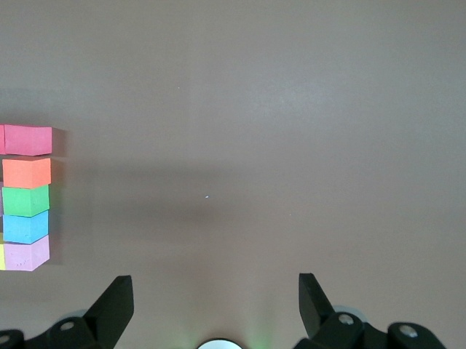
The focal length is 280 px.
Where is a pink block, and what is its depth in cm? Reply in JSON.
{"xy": [25, 139], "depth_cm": 57.3}
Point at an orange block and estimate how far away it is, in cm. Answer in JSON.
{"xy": [28, 172], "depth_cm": 58.2}
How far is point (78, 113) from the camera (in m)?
0.621
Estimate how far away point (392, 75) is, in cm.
59.0
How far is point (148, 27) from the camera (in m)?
0.585
